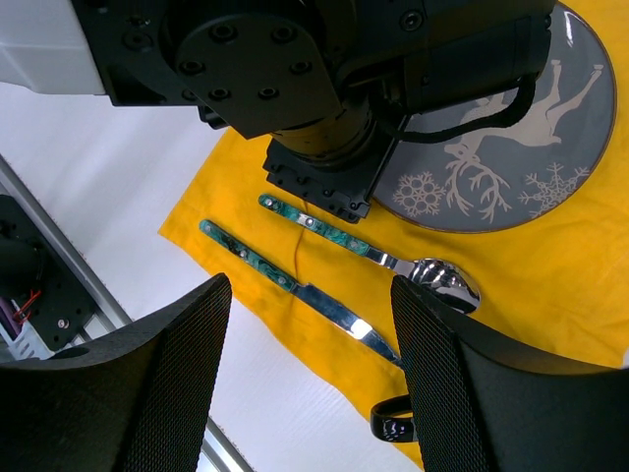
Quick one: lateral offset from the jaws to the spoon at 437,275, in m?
0.099 metres to the right.

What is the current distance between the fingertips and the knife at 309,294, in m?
About 0.198 metres.

